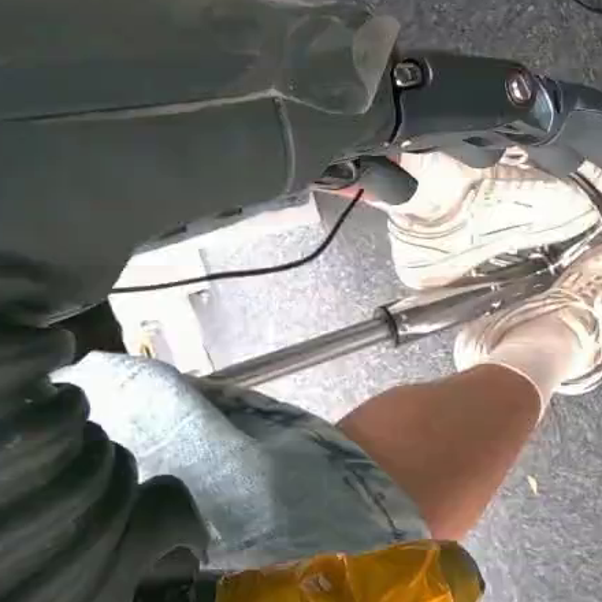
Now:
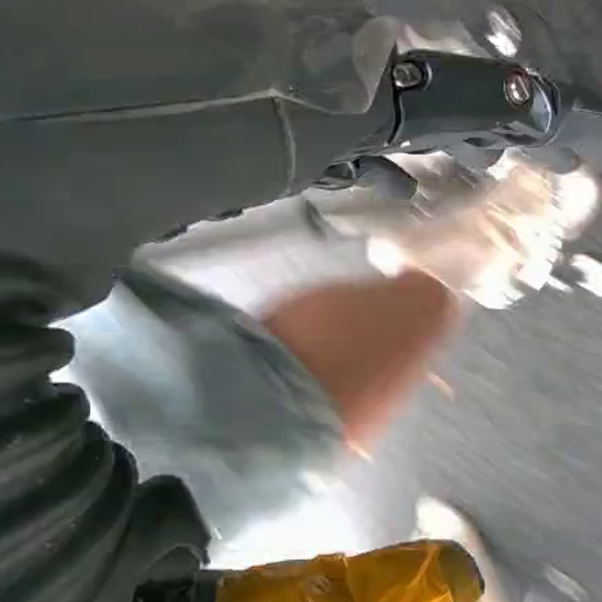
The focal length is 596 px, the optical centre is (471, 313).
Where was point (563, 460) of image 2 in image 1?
out of view
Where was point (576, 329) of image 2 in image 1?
out of view
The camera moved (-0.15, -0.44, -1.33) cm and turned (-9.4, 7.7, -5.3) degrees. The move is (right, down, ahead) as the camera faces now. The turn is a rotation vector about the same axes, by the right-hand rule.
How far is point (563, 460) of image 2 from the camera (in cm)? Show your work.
Match in image 1: out of view, so can't triangulate
Depth: about 108.2 cm
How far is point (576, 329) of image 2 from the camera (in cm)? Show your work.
Match in image 1: out of view, so can't triangulate
Depth: about 93.2 cm
